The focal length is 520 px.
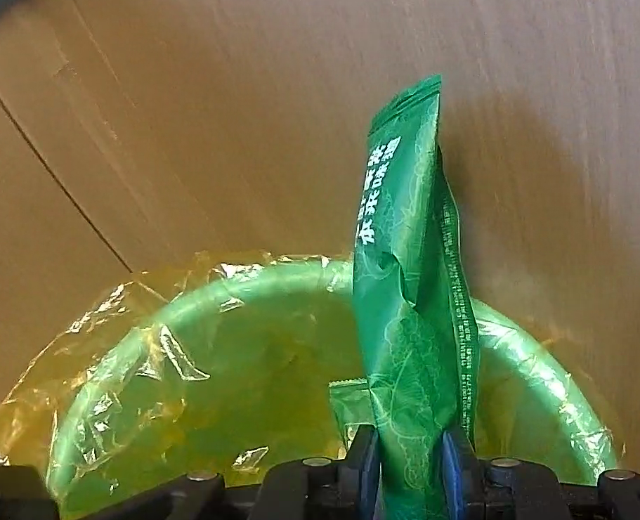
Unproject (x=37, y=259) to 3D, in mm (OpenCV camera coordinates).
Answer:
(-189, -5, 317)

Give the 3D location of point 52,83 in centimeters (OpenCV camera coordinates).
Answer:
(-17.1, -11.2, 28.9)

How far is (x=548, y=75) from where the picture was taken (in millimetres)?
162

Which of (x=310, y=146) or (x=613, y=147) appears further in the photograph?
(x=310, y=146)

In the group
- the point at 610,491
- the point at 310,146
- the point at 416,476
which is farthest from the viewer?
the point at 310,146

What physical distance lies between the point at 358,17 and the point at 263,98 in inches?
2.97

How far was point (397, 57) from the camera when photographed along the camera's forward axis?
197 millimetres

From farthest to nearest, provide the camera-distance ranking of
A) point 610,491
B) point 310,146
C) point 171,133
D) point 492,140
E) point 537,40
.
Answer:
point 171,133
point 310,146
point 492,140
point 537,40
point 610,491

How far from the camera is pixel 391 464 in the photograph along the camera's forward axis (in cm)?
11.8

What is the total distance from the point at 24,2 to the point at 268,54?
17.0 cm

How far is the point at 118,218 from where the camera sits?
0.35 m

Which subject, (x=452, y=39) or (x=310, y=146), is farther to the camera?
(x=310, y=146)

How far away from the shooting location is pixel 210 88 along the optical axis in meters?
0.27

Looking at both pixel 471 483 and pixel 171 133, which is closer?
pixel 471 483

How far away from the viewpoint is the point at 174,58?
10.44 inches

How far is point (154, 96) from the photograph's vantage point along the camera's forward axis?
0.29 m

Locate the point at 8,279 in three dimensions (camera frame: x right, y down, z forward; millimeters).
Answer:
(-206, 7, 303)

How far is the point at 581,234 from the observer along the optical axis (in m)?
0.20

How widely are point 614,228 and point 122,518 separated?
0.635 feet

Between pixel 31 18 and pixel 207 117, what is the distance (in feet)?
0.45

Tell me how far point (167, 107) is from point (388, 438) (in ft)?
0.80

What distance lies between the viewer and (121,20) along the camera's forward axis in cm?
26.0

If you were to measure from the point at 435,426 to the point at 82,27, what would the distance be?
292 mm
